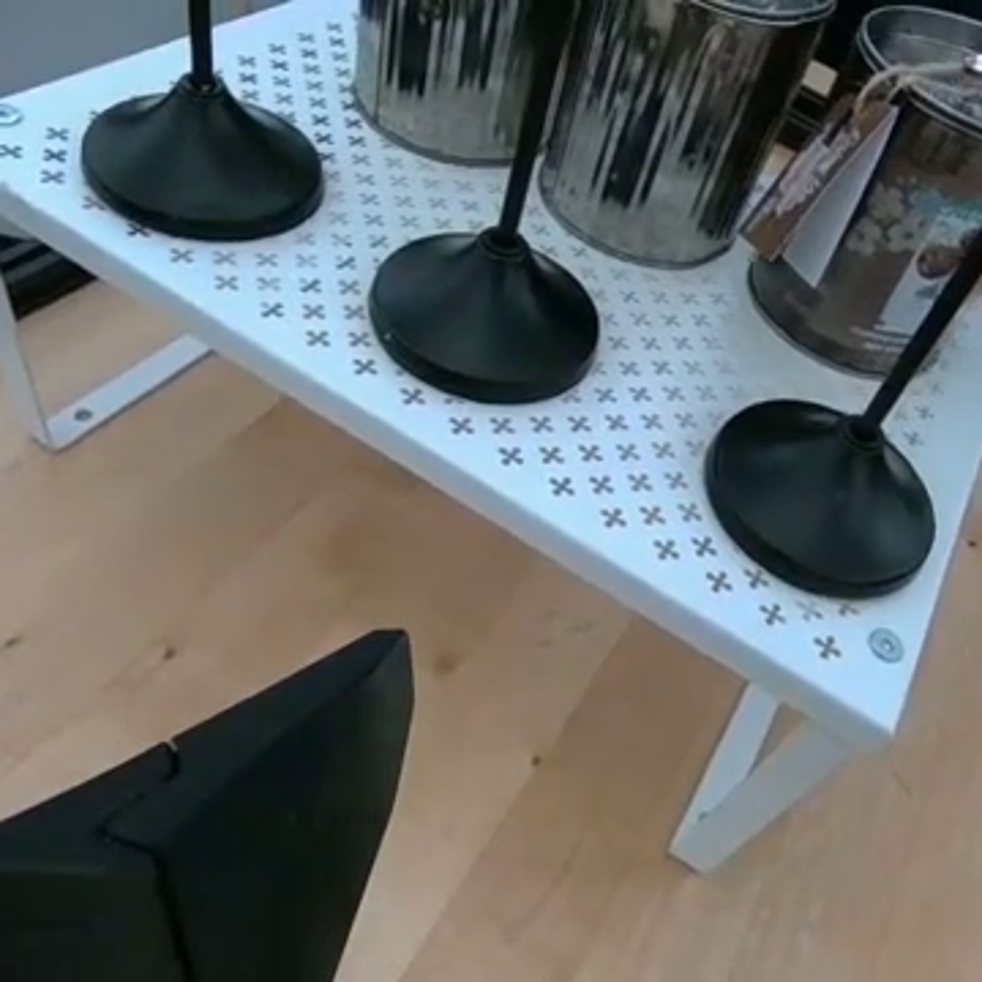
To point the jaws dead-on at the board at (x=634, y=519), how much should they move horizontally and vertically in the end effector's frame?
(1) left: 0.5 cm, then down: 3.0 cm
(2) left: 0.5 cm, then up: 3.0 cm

1

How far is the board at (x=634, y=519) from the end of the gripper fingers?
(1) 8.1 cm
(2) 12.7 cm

2

